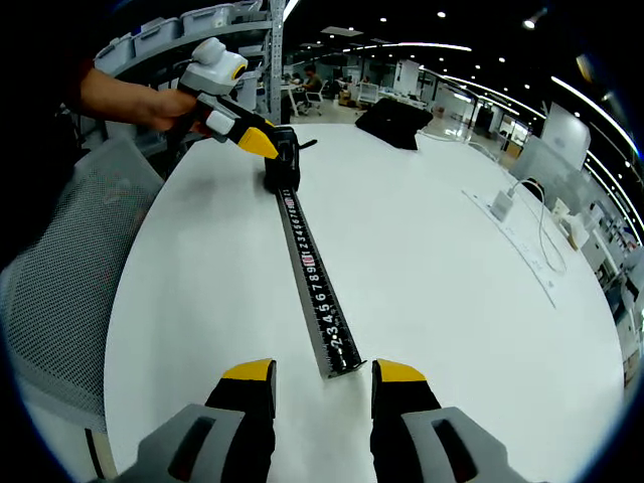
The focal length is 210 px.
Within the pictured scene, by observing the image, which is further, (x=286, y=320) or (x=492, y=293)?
(x=492, y=293)

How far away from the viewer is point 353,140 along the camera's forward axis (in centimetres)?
48.0

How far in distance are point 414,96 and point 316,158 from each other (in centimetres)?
579.5

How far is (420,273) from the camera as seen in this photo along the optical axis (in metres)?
0.206

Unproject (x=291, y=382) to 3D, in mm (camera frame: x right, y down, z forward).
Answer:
(-24, 89, 131)

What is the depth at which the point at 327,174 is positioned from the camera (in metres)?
0.330

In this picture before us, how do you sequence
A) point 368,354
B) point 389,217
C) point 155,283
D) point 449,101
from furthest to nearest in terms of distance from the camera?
point 449,101, point 389,217, point 155,283, point 368,354

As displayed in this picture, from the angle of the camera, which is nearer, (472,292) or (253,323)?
(253,323)

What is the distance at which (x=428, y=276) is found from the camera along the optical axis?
204 mm

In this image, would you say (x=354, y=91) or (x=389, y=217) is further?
(x=354, y=91)

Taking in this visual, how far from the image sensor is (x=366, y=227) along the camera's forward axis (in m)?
0.246

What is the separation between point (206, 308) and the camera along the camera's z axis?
161 millimetres

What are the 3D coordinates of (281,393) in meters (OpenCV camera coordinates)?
(-0.031, 0.096, 0.124)

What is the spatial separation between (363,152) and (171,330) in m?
0.458

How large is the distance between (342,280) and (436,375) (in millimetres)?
120

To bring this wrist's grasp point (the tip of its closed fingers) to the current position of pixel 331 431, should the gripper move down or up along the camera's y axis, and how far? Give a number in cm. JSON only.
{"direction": "down", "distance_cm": 5.6}

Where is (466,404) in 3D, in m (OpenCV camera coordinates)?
(0.118, 0.123, 0.117)

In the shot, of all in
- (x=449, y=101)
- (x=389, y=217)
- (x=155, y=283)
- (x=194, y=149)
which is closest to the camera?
(x=155, y=283)

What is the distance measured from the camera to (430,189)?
0.336 metres

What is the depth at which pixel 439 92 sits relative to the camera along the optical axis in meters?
3.714

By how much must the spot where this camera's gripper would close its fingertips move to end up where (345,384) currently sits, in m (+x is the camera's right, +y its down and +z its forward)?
(0.011, 0.030, 0.007)

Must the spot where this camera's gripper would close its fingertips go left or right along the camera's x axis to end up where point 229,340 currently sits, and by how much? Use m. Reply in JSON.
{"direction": "left", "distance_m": 0.079}

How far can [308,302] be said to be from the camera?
0.542ft

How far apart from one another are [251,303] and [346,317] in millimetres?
81

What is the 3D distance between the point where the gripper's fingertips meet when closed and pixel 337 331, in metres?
0.024

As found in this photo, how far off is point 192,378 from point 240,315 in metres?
0.069

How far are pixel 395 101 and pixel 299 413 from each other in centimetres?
72.3
